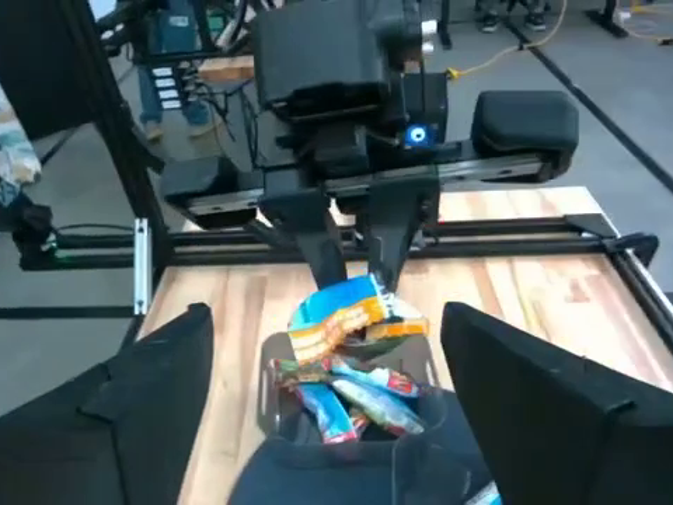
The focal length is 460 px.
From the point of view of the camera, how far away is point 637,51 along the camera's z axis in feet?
12.25

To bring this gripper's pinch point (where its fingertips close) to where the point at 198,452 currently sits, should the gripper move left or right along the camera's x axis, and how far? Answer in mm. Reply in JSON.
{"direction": "left", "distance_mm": 164}

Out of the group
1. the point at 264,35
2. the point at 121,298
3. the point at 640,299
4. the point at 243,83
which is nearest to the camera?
the point at 264,35

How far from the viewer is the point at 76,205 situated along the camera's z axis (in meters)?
2.49

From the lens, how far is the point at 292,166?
0.686 feet

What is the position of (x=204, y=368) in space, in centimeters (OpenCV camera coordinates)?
(-2.8, 2.4, 9.3)

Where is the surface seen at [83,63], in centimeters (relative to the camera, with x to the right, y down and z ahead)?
(-31.6, -23.6, 54.0)

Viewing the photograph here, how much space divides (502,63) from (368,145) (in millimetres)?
3963

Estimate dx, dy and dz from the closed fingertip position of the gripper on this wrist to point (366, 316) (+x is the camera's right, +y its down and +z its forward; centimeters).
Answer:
(0.8, 0.1, 2.4)

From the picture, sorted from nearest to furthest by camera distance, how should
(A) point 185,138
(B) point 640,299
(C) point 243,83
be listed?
1. (B) point 640,299
2. (C) point 243,83
3. (A) point 185,138

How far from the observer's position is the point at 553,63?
3658mm

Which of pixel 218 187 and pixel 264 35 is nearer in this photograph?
pixel 264 35

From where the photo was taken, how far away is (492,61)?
146.57 inches

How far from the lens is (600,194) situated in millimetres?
2344

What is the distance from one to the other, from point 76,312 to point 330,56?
6.703 feet

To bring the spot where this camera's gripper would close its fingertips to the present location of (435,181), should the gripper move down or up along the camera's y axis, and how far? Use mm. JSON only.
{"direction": "up", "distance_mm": 47}

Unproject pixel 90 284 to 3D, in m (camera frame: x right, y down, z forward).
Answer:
(-1.118, 0.143, 1.982)

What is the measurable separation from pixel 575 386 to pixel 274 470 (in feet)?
1.65

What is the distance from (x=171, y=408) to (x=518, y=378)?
5.9 centimetres

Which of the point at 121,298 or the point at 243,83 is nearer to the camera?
the point at 243,83

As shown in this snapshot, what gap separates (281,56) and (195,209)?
3.89 inches

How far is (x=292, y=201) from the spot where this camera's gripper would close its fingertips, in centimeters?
10.6

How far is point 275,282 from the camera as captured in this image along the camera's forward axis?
74.1 cm

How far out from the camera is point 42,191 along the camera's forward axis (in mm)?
2621

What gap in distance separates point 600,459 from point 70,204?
2922 mm

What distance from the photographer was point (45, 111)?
9.911 feet

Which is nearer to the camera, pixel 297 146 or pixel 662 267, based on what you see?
pixel 297 146
